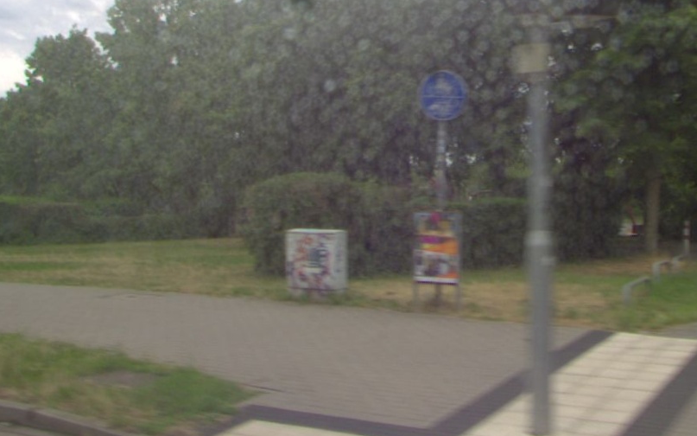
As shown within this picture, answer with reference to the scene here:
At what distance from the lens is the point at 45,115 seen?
61.6 metres

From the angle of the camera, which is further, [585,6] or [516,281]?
[516,281]

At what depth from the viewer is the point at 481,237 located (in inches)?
702

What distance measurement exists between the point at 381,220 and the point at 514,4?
39.9 feet

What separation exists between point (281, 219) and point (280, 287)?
2964 mm

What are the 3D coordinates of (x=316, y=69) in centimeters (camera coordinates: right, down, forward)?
(-100, -453, 2714)

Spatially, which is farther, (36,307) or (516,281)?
(516,281)

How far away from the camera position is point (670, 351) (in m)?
7.79

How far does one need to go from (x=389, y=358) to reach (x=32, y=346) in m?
3.71

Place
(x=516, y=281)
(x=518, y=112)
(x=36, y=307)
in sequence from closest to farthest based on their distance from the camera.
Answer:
(x=36, y=307) → (x=516, y=281) → (x=518, y=112)

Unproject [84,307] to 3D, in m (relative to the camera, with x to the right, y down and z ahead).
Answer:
(-3.60, 1.18, 11.84)

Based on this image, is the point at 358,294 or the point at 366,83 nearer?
the point at 358,294

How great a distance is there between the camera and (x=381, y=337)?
907cm

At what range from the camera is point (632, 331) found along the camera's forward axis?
8825 mm

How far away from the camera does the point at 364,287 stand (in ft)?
45.8

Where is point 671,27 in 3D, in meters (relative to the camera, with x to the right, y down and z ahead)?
(6.42, -3.64, 16.48)

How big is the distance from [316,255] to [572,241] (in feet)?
30.6

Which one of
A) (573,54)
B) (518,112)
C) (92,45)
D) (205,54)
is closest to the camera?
(518,112)

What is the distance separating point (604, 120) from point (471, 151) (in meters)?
4.43

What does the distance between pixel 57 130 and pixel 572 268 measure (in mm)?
39289

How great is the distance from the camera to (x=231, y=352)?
8.53 m

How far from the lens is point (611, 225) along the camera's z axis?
784 inches

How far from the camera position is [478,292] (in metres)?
13.0
